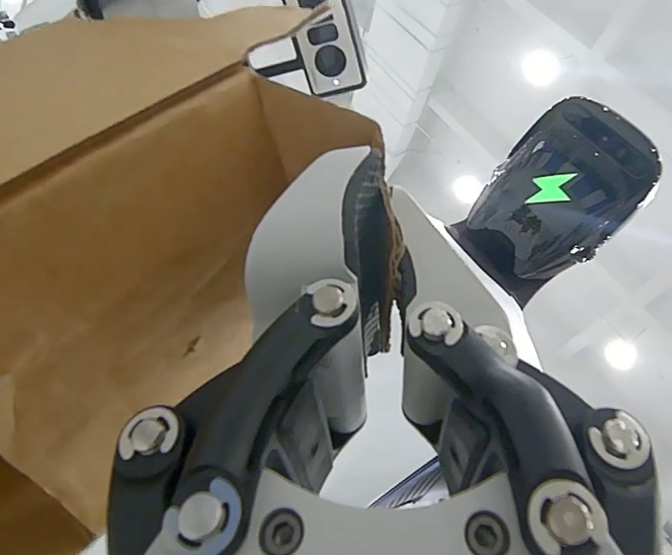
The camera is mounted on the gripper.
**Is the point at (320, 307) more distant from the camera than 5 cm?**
yep

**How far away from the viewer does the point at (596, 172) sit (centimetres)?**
~49.9 cm

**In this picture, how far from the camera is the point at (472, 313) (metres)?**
~0.091 m

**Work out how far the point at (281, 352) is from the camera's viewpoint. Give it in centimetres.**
~8.1 cm

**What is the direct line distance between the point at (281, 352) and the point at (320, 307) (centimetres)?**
~1.0 cm

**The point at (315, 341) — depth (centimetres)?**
~8.2 cm

